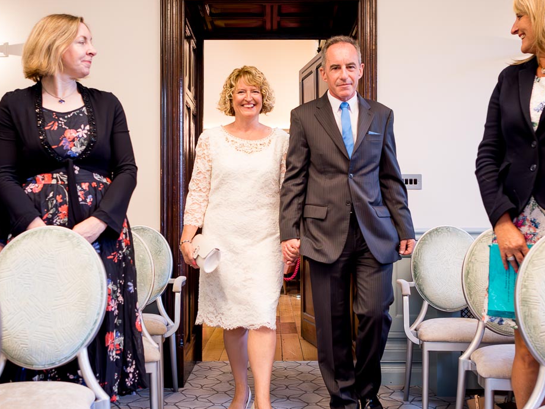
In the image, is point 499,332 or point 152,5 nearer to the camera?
point 499,332

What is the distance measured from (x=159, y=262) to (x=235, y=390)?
83cm

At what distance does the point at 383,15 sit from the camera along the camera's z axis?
4.00m

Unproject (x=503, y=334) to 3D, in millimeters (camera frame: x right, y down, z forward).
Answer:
(952, 536, 2579)

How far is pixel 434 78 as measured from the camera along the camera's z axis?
4000mm

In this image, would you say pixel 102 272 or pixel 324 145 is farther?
pixel 324 145

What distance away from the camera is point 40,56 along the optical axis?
2.21 metres

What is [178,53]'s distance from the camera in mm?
3990

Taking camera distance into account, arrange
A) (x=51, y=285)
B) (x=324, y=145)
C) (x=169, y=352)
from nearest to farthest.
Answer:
(x=51, y=285), (x=324, y=145), (x=169, y=352)

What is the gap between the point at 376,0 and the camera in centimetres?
399

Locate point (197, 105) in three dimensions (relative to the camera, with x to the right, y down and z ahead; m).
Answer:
(-0.59, -0.78, 4.96)

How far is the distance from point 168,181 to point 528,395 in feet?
8.56

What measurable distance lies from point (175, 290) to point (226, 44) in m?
6.41

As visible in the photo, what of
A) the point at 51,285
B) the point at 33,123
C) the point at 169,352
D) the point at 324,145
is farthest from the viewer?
the point at 169,352

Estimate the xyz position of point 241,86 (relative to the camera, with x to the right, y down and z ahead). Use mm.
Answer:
(-158, -590, 3178)

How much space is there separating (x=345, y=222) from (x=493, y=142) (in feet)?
2.87

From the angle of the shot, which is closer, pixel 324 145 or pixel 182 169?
pixel 324 145

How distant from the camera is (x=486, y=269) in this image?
8.62 ft

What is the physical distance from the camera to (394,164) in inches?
117

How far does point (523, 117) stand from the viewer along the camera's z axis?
199 cm

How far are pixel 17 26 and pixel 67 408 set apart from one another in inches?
120

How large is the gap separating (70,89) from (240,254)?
1132 millimetres

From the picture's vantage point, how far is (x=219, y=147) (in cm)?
309
